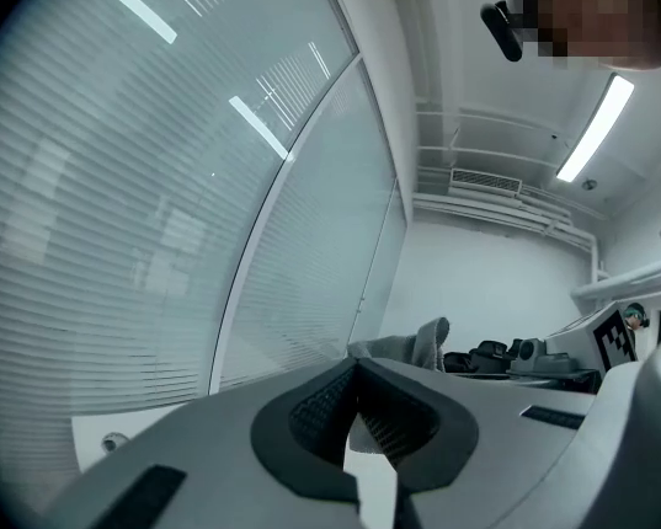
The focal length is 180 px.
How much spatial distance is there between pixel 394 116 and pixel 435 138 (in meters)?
1.22

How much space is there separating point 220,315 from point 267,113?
592 mm

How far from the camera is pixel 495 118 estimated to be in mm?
1254

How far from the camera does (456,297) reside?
2023 millimetres

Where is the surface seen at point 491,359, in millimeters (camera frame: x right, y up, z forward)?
(1508, -916, 1259)

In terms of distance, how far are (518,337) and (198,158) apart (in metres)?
3.13

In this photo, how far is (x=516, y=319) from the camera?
1628 millimetres

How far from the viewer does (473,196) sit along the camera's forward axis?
6.110 feet

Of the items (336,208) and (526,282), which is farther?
(526,282)

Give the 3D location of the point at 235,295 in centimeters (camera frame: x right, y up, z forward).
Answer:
(-27.3, -8.8, 50.8)

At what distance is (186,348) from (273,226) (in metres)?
0.43

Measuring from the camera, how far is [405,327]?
2.16 metres

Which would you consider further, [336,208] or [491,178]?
[491,178]

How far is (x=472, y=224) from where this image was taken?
2.18m

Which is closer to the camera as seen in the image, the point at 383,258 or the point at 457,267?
the point at 383,258

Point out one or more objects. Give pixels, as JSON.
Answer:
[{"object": "cloth", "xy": [420, 341]}]

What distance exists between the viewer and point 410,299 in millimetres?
2235

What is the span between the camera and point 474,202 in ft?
6.19
